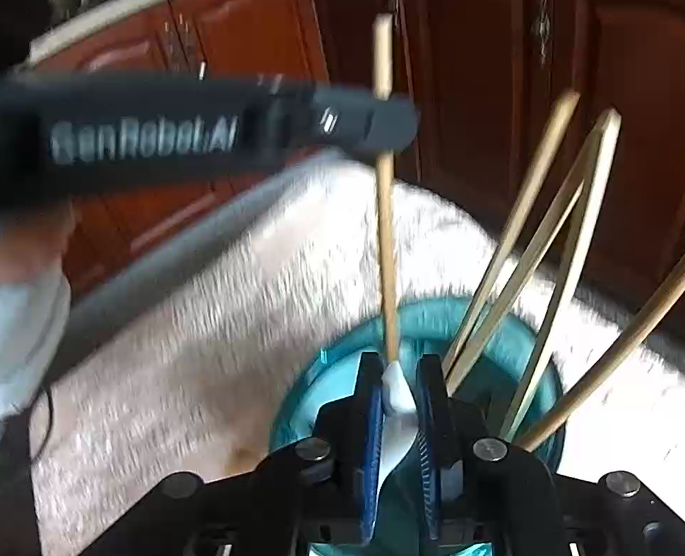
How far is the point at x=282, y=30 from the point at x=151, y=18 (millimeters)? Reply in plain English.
About 404 mm.
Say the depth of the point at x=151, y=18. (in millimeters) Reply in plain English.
898 mm, roughly.
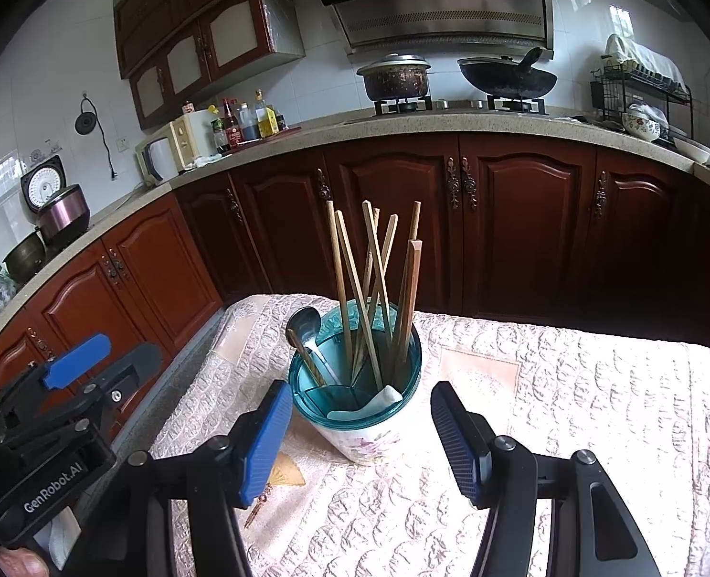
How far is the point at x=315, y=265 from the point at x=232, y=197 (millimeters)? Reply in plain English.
About 431 mm.
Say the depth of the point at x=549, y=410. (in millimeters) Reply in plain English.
265 mm, roughly.
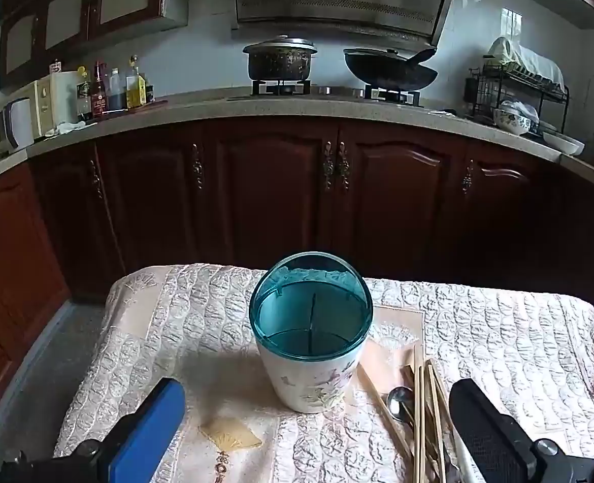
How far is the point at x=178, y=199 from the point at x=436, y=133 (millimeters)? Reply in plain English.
About 837 mm.
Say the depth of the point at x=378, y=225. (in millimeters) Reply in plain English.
997 mm, roughly.
